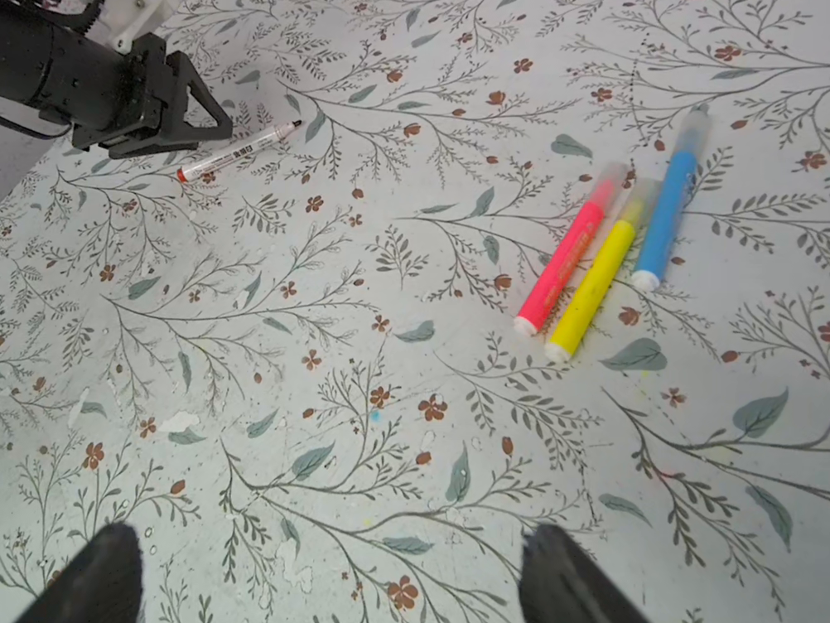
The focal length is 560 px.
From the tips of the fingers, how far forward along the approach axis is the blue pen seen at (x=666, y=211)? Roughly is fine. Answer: 26 cm
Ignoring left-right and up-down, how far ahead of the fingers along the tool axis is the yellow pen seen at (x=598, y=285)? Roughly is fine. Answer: 23 cm
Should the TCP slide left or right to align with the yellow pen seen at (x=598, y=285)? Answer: right
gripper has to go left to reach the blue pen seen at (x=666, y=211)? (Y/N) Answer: N
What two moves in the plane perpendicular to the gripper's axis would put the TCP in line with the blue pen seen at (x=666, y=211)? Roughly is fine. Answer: right: 22 cm; down: 6 cm
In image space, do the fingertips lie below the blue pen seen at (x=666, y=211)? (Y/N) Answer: Y
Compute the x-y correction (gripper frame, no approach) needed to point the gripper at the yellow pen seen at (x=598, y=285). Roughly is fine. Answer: right: 17 cm; down: 9 cm
